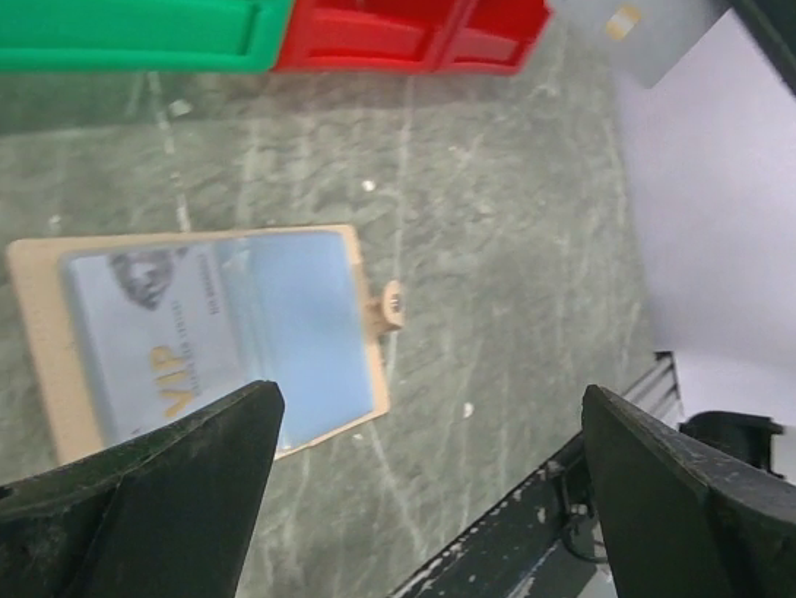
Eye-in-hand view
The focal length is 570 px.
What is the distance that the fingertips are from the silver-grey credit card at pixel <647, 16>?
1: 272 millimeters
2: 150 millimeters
2: 150 millimeters
